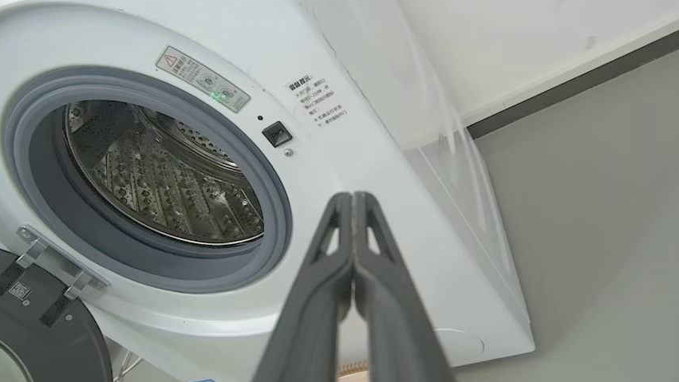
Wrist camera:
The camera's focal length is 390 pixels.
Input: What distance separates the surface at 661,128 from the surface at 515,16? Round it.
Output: 36 centimeters
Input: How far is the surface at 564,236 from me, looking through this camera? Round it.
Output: 68 centimeters
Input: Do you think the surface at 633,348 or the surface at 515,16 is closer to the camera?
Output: the surface at 633,348
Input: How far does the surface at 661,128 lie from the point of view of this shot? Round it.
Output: 71 centimeters
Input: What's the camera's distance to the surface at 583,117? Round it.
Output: 85 centimeters
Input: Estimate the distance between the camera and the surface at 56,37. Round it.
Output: 35 centimeters
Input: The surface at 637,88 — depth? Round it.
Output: 81 centimeters
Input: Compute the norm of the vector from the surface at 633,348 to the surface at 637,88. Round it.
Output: 59 centimeters
